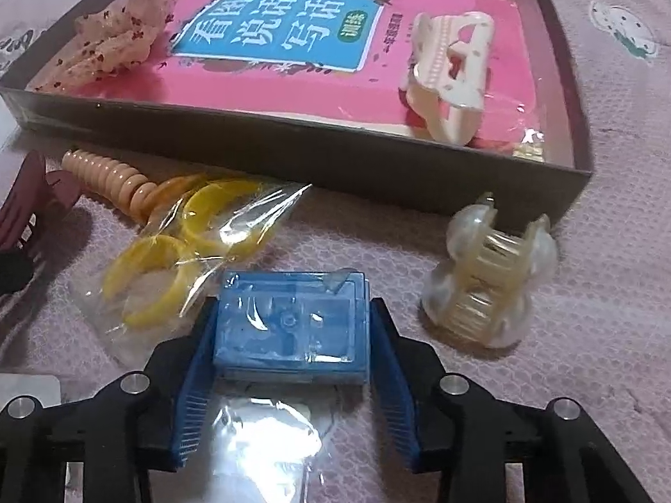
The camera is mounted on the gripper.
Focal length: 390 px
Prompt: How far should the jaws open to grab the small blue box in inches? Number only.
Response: 1.6

